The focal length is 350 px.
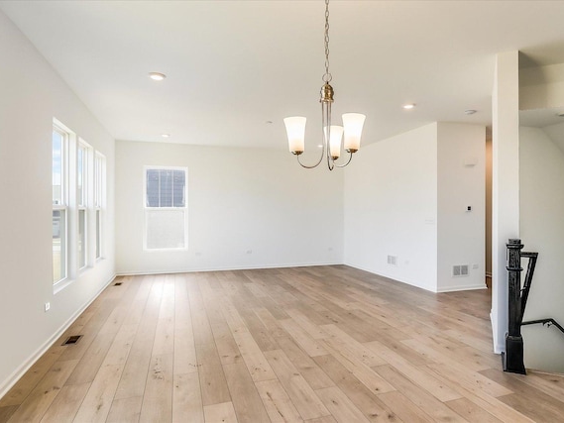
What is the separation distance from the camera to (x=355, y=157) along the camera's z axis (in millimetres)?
7852

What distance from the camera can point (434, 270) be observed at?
5.41 m

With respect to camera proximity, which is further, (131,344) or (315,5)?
(131,344)

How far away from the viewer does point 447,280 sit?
5417 mm

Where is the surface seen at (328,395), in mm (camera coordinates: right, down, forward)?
(323, 1275, 2387)

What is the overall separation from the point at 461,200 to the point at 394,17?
3856mm

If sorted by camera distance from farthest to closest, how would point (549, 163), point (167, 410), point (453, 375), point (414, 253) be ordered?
point (414, 253) → point (549, 163) → point (453, 375) → point (167, 410)

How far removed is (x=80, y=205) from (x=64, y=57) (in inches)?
87.2

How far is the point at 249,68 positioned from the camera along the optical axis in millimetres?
3363

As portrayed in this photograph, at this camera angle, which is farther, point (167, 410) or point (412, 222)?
point (412, 222)

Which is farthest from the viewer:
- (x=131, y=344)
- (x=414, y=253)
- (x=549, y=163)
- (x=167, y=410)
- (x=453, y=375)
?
(x=414, y=253)

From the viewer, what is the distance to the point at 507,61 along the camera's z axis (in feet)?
9.80

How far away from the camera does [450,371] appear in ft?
8.95

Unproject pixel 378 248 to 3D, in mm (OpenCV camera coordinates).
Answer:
(1928, 735, 6888)

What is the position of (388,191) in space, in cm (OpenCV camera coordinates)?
(203, -38, 656)

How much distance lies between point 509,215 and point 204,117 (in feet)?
13.3

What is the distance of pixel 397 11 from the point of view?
7.78 ft

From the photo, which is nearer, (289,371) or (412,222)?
(289,371)

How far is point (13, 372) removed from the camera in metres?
2.60

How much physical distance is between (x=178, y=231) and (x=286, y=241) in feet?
7.78

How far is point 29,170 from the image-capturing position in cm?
289

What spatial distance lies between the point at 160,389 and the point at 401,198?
5.00m

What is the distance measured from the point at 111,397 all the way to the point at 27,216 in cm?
159
